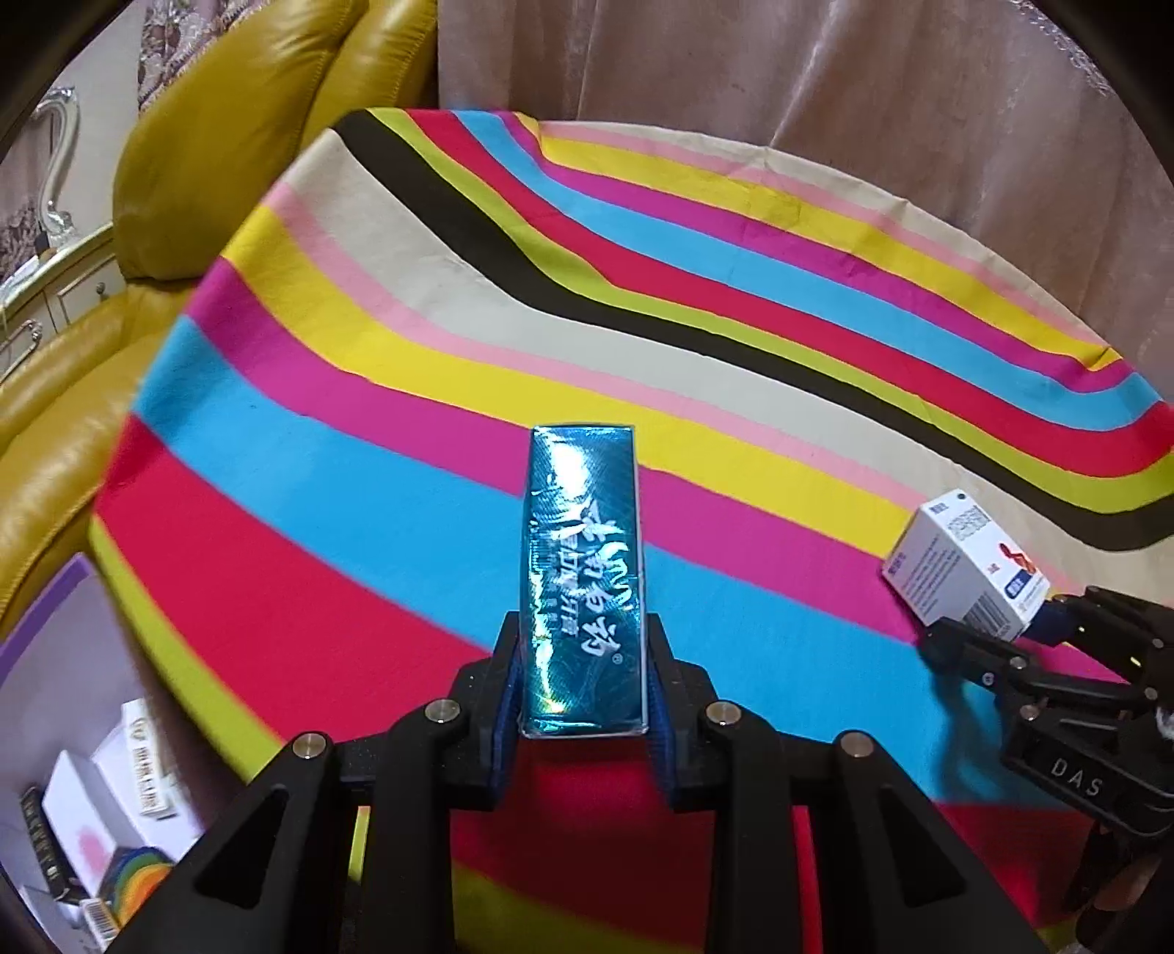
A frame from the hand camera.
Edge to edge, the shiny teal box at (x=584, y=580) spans 0.027 m.
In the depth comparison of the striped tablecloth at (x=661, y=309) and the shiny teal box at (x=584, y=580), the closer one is the shiny teal box.
